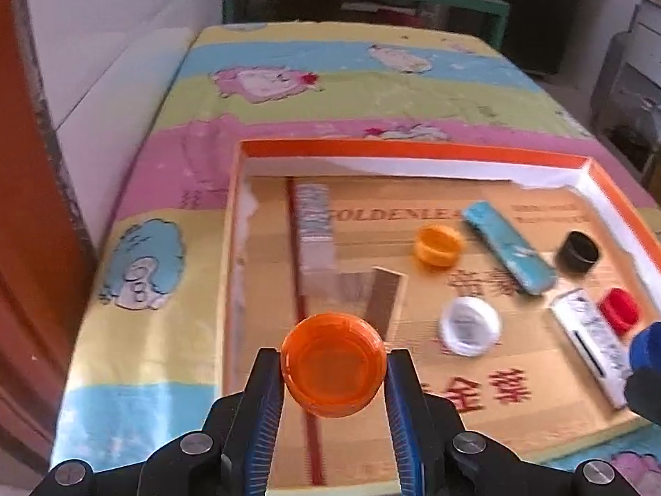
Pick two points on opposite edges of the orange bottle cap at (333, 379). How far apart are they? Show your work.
Real span ≈ 3.1 cm
Opposite edges: (333, 313), (333, 417)
Span in pixels = 417 − 313 = 104 px
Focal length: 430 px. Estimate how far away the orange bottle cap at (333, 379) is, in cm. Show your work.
Distance = focal length × real span / span in pixels = 430 × 3.1 / 104 = 12.8 cm
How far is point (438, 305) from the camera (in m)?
0.233
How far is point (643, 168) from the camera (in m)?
1.246
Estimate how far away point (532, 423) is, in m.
0.188
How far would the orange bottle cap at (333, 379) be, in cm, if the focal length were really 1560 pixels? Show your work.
Distance = focal length × real span / span in pixels = 1560 × 3.1 / 104 = 46.5 cm
